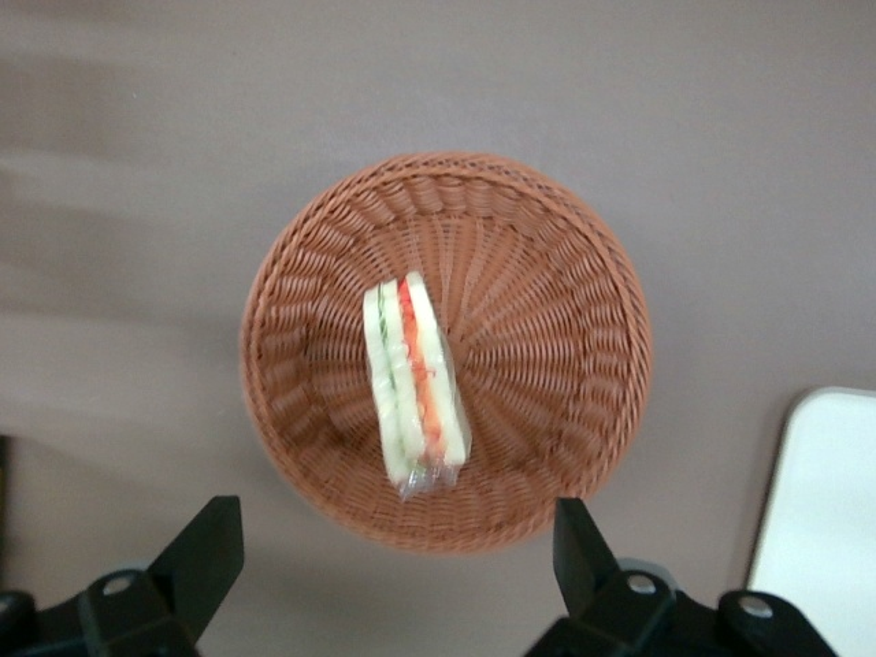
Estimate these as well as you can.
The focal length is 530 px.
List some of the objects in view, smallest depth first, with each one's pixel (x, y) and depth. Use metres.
1. wrapped sandwich: [424, 431]; 0.322 m
2. brown wicker basket: [541, 308]; 0.412 m

